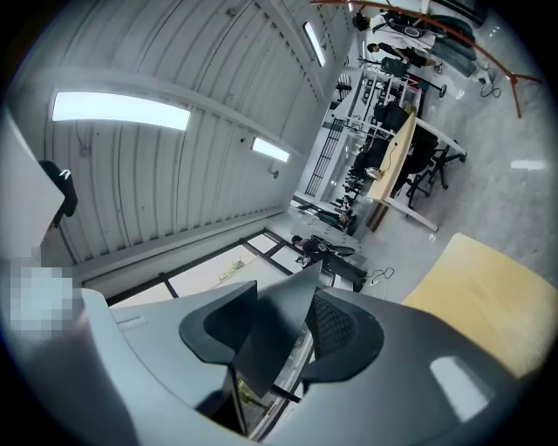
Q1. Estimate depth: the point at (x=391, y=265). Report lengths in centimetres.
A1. 151.6 centimetres

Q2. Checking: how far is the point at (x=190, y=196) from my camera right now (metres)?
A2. 1.710 metres

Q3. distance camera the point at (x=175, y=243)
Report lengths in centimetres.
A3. 160.0 centimetres

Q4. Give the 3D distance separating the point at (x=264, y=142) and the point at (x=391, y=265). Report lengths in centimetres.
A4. 268.2 centimetres

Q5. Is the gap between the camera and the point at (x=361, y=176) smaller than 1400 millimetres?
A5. no

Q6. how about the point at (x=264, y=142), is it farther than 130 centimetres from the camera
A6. yes

